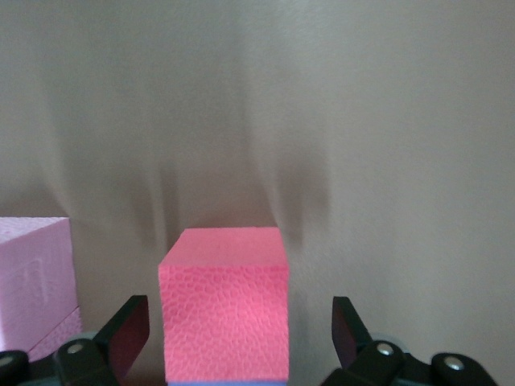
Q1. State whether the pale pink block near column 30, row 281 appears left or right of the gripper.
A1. Left

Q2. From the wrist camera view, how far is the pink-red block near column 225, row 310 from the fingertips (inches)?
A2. 1.1 in

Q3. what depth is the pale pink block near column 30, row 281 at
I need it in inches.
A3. 6.5 in

